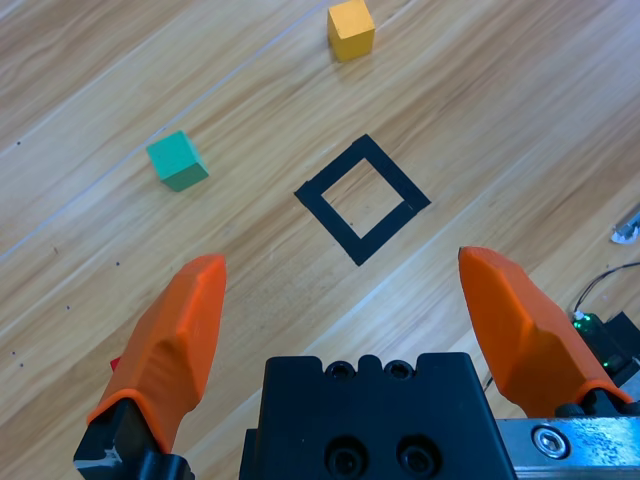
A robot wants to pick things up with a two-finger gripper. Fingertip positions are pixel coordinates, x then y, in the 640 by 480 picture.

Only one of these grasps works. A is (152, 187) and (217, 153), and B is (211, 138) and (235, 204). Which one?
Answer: A

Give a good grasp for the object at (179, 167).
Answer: [[156, 179], [209, 152]]

